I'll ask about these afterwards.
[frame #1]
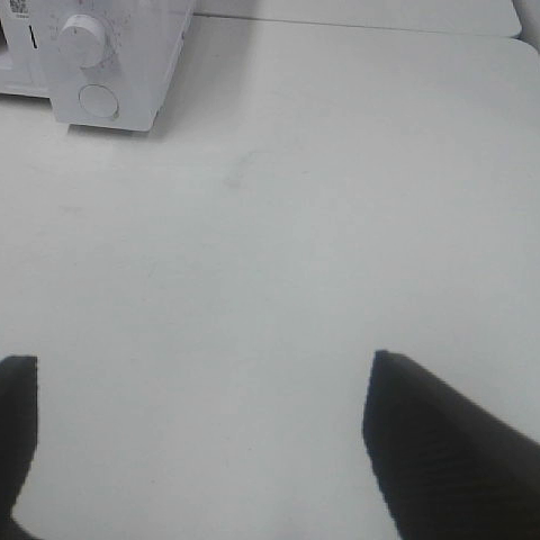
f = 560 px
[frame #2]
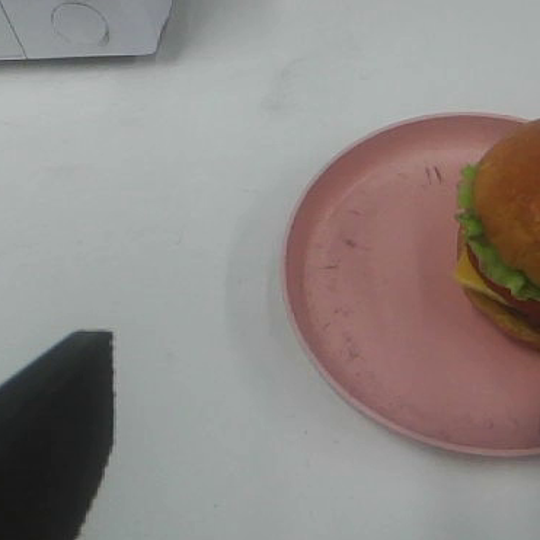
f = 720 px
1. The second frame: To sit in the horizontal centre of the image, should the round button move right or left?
Right.
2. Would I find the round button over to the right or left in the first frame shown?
Left.
